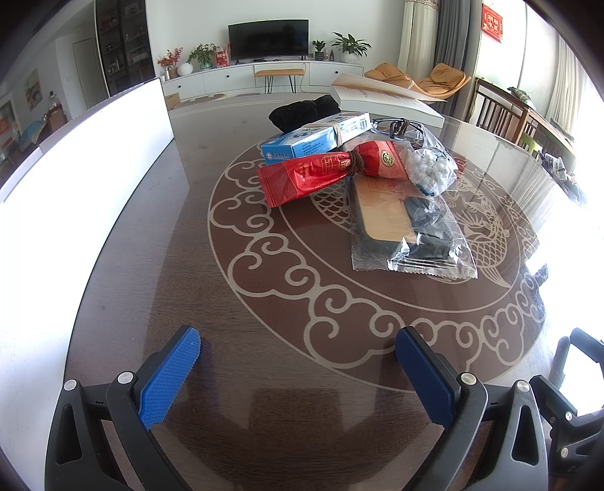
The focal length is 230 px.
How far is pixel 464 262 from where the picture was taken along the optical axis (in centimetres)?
13.8

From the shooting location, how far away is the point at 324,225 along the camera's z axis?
0.525 ft

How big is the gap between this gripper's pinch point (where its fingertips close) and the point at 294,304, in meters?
0.01

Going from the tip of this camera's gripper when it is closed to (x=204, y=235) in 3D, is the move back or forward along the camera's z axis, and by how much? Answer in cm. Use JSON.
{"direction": "forward", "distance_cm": 2.5}

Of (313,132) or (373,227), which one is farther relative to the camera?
(313,132)

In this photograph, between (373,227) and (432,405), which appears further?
(373,227)

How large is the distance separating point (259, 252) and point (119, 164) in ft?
0.57

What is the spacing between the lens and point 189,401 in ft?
0.30

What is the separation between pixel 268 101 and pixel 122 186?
0.30 m

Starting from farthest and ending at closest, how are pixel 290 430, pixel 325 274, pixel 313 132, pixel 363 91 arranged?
1. pixel 363 91
2. pixel 313 132
3. pixel 325 274
4. pixel 290 430

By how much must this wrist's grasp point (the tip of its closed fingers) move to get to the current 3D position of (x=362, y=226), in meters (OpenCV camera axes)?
(0.043, -0.056, 0.013)

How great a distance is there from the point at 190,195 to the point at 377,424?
0.21m

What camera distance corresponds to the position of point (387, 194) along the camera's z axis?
162 mm

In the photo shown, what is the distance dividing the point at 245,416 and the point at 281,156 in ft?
0.60

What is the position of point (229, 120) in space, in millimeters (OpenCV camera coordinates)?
(-100, -210, 295)

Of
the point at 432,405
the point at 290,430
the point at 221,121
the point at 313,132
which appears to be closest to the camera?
the point at 432,405

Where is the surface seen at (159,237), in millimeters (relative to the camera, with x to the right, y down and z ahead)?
(-104, -18, 156)

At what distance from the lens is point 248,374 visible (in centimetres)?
10.2

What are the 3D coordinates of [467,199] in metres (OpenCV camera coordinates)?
(0.177, -0.062, 0.186)

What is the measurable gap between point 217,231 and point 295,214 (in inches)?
2.24

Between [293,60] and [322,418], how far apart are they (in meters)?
2.79

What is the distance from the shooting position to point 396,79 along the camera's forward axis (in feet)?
4.18

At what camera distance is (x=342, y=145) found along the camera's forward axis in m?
0.22

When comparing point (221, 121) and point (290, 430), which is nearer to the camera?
point (290, 430)

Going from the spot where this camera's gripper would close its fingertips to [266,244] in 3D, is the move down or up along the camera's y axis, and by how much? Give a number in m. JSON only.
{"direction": "up", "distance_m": 0.045}

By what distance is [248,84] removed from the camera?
78.25 inches

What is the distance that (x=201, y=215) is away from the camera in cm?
16.8
